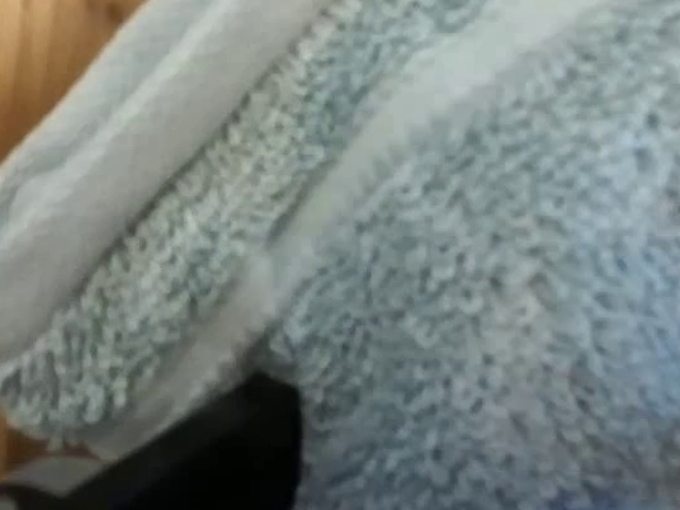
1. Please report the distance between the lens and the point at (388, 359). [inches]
about 5.0 in
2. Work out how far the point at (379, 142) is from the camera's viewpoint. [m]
about 0.123 m
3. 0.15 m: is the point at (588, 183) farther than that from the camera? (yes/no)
no
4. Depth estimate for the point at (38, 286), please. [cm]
about 13.2 cm
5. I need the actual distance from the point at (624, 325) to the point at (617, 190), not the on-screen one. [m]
about 0.018 m
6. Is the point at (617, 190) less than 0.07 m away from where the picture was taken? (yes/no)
no
